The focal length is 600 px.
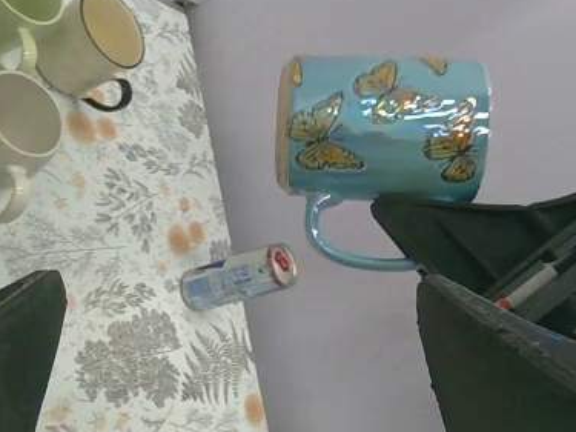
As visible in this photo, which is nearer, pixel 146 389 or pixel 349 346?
pixel 146 389

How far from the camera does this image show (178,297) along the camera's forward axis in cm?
71.1

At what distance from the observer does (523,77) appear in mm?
702

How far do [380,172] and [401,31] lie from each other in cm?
49.4

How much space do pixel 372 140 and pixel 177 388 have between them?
0.44 m

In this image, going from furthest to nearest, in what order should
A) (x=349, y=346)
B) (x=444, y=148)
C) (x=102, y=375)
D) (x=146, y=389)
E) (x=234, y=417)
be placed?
(x=349, y=346), (x=234, y=417), (x=146, y=389), (x=102, y=375), (x=444, y=148)

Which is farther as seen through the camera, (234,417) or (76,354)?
(234,417)

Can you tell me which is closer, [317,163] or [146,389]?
[317,163]

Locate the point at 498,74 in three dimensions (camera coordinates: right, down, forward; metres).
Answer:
(0.244, -0.164, 0.716)

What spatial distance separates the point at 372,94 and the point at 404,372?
49.2cm

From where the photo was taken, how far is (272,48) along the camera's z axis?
0.87 m

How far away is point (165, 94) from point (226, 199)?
0.18 meters

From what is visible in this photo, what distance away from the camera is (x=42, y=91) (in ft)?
1.66

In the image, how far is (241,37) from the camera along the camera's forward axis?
90.1cm

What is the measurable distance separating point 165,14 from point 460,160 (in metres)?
0.65

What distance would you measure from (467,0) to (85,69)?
1.506ft

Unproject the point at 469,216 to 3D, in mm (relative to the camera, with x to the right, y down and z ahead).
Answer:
(99, 0, 339)

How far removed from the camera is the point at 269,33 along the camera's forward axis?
877 mm

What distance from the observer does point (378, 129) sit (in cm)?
33.3

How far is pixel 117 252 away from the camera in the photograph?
64.4 cm

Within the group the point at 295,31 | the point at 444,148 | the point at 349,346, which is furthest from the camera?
the point at 295,31

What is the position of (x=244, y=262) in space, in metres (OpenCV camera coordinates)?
(-0.049, 0.051, 0.674)

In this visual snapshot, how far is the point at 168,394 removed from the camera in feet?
2.13
